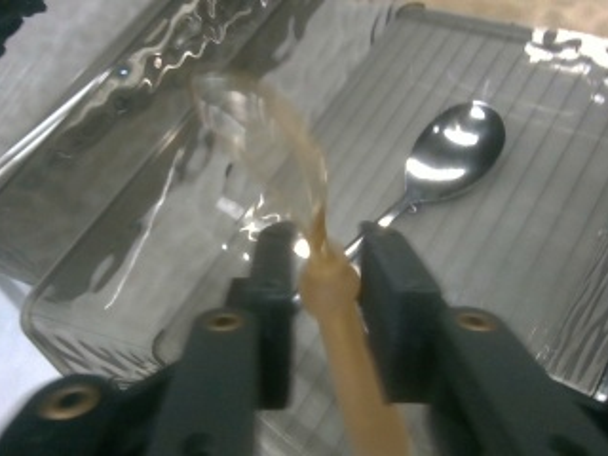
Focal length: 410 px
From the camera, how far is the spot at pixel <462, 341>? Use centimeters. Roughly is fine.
6 cm

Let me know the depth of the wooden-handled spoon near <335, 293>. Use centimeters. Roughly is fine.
9 cm

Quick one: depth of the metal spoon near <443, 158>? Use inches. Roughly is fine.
7 in

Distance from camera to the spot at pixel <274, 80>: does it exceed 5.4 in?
yep

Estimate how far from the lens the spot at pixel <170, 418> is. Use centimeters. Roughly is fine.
5 cm

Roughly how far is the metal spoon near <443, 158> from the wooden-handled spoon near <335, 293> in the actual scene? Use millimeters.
117 mm

